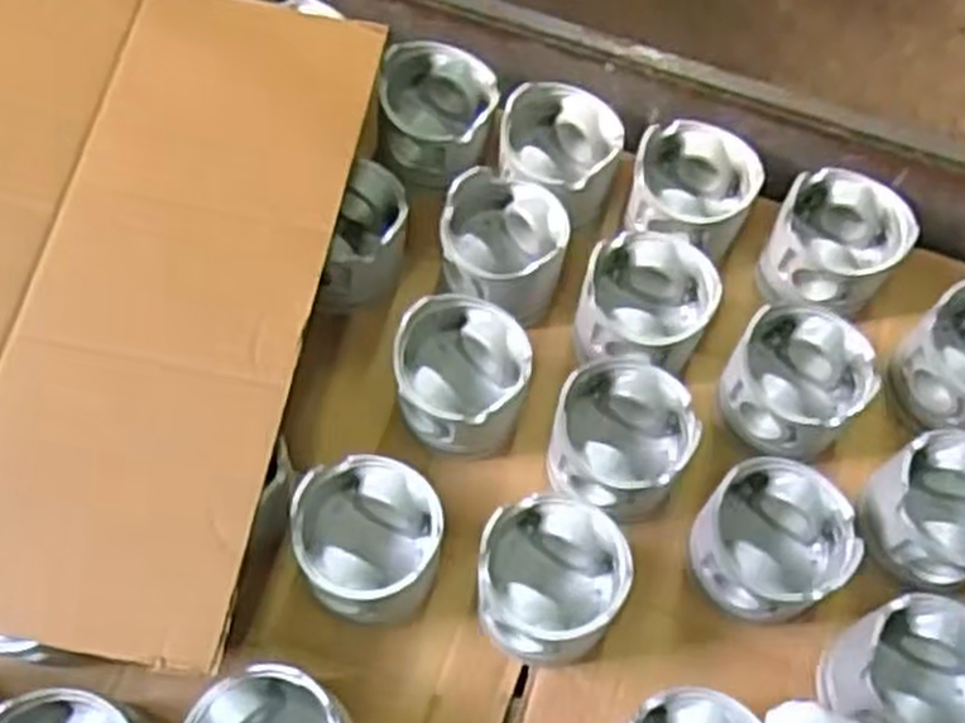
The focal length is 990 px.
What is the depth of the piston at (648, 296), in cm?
73.5
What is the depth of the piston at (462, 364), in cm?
70.3
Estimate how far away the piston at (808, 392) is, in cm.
70.9
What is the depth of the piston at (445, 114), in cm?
79.1
